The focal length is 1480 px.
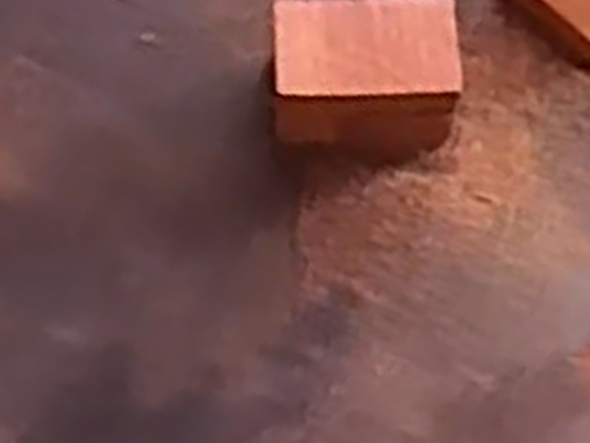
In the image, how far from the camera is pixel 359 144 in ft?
1.51

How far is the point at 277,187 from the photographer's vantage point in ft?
1.48

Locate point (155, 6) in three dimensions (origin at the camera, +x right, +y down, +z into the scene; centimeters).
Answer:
(-4.5, -7.0, 48.0)

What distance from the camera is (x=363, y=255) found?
0.44m

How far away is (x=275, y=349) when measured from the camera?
1.397 feet

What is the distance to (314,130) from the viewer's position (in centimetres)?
46.1

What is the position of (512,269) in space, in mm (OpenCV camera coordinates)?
(64, 14, 442)

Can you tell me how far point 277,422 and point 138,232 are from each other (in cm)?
7.3

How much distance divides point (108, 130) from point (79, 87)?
1.9 centimetres

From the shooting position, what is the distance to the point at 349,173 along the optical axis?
455 millimetres

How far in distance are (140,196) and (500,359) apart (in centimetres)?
11.7

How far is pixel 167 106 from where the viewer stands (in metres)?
0.46

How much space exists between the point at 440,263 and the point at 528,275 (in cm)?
2.6

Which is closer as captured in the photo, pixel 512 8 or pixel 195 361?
pixel 195 361

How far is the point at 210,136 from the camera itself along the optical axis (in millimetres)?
457

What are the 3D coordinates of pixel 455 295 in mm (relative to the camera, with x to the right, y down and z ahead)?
(47, 22, 437)

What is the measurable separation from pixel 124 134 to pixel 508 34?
0.426 ft

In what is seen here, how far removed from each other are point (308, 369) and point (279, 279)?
29mm

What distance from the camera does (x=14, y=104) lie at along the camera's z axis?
18.14 inches
